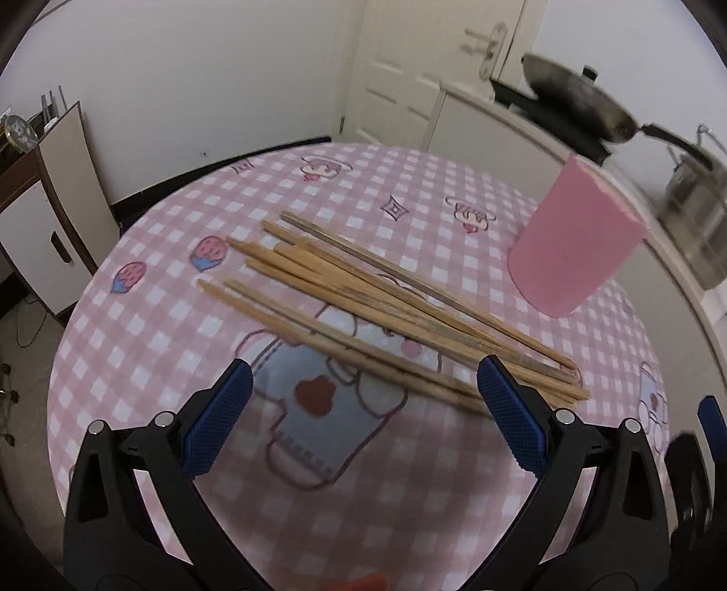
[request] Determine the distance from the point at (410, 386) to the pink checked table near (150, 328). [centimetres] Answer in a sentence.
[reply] The Euclidean distance from the point at (410, 386) to the pink checked table near (150, 328) measures 15.3 cm.
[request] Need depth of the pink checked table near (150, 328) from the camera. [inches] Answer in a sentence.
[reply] In camera coordinates, the pink checked table near (150, 328) has a depth of 5.0 in.
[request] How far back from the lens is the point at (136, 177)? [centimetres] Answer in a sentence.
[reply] The z-distance from the camera to the point at (136, 177) is 96.2 cm.
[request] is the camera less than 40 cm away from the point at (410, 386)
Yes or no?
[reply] yes
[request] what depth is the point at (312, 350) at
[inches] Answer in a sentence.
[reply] Along the camera's viewing axis, the point at (312, 350) is 5.7 in out.
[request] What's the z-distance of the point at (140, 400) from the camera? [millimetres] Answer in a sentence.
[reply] The z-distance from the camera to the point at (140, 400) is 102 mm.
